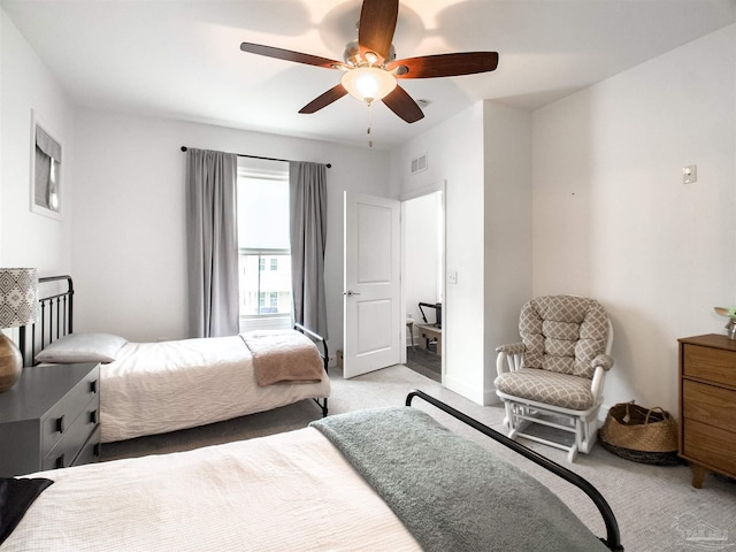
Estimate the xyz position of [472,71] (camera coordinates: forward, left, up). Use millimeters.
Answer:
(1978, -572, 1122)

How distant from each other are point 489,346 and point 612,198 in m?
1.58

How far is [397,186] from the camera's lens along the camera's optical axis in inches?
183

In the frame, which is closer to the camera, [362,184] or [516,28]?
[516,28]

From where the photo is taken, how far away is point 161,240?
12.1 ft

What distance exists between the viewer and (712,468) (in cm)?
193

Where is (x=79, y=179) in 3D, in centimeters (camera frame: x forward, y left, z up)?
(339, 272, 91)

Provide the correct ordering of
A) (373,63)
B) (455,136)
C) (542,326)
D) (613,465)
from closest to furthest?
(373,63), (613,465), (542,326), (455,136)

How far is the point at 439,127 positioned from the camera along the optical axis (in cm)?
383

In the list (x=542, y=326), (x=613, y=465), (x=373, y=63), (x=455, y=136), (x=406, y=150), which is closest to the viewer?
(x=373, y=63)

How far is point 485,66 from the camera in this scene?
1.91 metres

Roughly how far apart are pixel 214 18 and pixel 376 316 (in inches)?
121

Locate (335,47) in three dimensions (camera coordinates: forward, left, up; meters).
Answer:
(2.42, 0.22, 1.54)

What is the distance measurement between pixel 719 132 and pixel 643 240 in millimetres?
781

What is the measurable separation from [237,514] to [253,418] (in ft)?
7.11

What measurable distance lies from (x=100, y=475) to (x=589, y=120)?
3.82 meters

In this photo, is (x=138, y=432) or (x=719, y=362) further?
(x=138, y=432)

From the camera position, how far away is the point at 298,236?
417 centimetres

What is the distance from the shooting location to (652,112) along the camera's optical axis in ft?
8.62

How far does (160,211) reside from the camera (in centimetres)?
367

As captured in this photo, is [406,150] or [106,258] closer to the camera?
[106,258]

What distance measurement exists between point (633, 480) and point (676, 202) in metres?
1.84

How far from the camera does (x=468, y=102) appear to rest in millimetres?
3301
